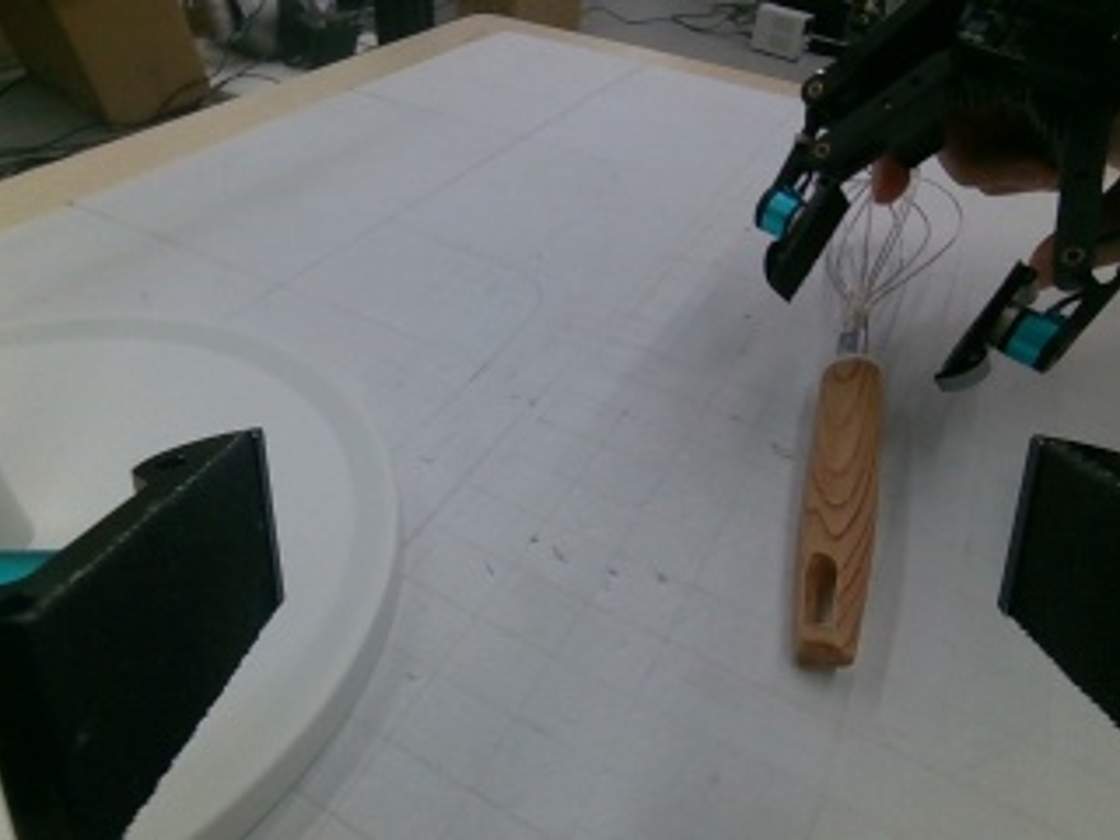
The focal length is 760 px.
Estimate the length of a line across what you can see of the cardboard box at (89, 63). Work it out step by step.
Real size ≈ 42.8 cm
Edges: (26, 63), (201, 63)
Apparent size = 201 − 26 = 175 px
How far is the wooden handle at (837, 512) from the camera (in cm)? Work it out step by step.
Real size ≈ 2.1 cm
Edges: (801, 510), (875, 515)
Apparent size = √((875 − 801)² + (515 − 510)²) = 74 px
Distance = focal length × real size ÷ apparent size = 760 × 2.1 ÷ 74 = 21.6 cm
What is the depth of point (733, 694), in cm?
19.5
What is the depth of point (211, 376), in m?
0.256
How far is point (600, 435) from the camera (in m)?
0.265
